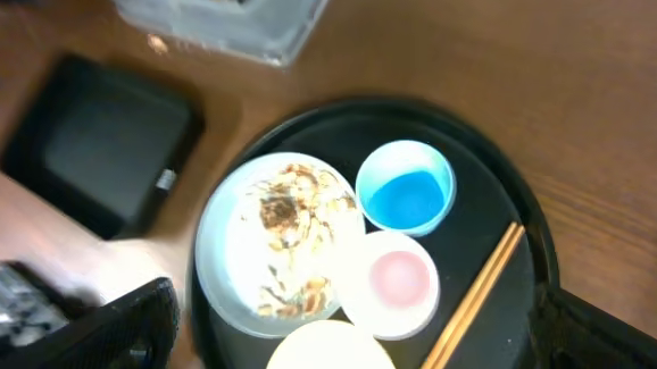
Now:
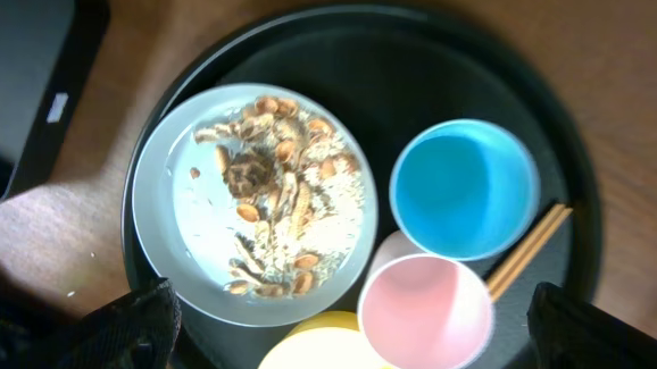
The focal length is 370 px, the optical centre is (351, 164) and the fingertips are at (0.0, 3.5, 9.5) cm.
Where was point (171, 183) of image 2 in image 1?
[225, 226]
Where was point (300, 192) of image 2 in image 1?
[312, 225]
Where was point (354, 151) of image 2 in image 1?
[350, 194]
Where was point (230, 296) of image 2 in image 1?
[257, 316]
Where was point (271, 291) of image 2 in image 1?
[288, 310]
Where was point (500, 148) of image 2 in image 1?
[440, 169]
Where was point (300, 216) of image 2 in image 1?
[311, 244]
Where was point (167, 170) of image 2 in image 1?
[224, 216]
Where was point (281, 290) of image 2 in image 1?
[296, 309]
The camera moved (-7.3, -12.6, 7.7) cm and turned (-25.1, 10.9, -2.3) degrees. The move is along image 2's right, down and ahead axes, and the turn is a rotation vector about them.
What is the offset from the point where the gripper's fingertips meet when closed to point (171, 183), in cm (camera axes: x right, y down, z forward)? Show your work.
Same point in image 1: (225, 226)
Lens distortion: small
With the camera's turn undone = (225, 226) rotated by (25.1, -10.9, 2.3) degrees = (135, 51)
Parallax in y = 51 - 183 = -132 px
Pixels from centre = 51 - 164 = -113 px
Depth = (focal length · move down - pixels from centre · move ahead) / parallax = (370 · (-12.6) - (-113) · 7.7) / (-132) = (-4662 - (-870.1)) / (-132) = -3791.9 / (-132) = 28.7 cm
Right of the camera = (x - centre x) · depth / focal length = (171 - 351) · 28.7 / 370 = -14.0 cm
Down from the camera = (y - centre y) · depth / focal length = (183 - 164) · 28.7 / 370 = 1.5 cm
Offset = (right, down, depth) - fingertips = (-14.0, 1.5, 28.7) - (0.0, 3.5, 9.5) = (-14.0, -2.0, 19.2) cm
Between the fingers? no
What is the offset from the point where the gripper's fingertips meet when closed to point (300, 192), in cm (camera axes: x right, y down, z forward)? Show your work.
Same point in image 1: (312, 225)
Lens distortion: small
With the camera's turn undone = (312, 225) rotated by (25.1, -10.9, 2.3) degrees = (236, 55)
Parallax in y = 55 - 192 = -137 px
Pixels from centre = 55 - 164 = -109 px
Depth = (focal length · move down - pixels from centre · move ahead) / parallax = (370 · (-12.6) - (-109) · 7.7) / (-137) = (-4662 - (-839.3)) / (-137) = -3822.7 / (-137) = 27.9 cm
Right of the camera = (x - centre x) · depth / focal length = (300 - 351) · 27.9 / 370 = -3.8 cm
Down from the camera = (y - centre y) · depth / focal length = (192 - 164) · 27.9 / 370 = 2.1 cm
Offset = (right, down, depth) - fingertips = (-3.8, 2.1, 27.9) - (0.0, 3.5, 9.5) = (-3.8, -1.4, 18.4) cm
Between the fingers? no
